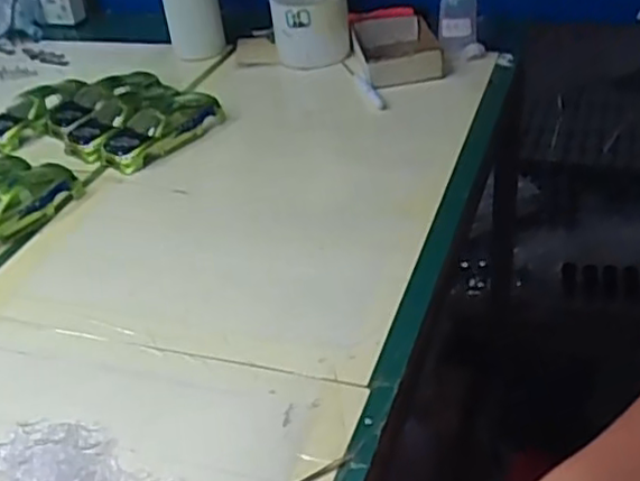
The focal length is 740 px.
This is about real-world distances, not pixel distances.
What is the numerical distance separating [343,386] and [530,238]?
87.5 cm

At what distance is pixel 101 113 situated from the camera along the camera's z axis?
735 millimetres

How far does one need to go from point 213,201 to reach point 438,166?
0.196 metres

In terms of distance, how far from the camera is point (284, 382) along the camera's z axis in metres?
0.447

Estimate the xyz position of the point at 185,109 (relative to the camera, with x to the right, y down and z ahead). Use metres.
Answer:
(-0.128, -0.125, 0.715)

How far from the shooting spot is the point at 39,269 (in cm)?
55.4

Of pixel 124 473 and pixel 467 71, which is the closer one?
pixel 124 473

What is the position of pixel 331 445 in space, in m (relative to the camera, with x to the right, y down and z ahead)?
(0.006, 0.114, 0.404)

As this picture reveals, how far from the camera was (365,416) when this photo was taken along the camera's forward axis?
1.376ft

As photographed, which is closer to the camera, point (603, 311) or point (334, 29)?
point (334, 29)

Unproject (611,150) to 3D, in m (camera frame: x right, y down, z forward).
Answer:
(0.572, -0.175, 1.446)

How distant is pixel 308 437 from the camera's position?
41.1 centimetres

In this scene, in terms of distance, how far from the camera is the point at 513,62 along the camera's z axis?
818 mm

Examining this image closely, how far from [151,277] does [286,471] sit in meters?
0.215

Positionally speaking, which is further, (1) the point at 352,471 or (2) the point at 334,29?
(2) the point at 334,29

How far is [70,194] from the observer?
25.05 inches

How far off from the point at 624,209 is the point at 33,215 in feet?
3.483

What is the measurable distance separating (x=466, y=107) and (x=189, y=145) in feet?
0.896

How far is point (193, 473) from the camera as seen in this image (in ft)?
1.307

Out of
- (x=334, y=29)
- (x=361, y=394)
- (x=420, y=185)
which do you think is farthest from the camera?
(x=334, y=29)

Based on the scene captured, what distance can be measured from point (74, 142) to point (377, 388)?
0.430m

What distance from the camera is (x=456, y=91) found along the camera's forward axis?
30.18 inches

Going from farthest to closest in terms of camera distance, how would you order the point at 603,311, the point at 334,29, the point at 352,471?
1. the point at 603,311
2. the point at 334,29
3. the point at 352,471
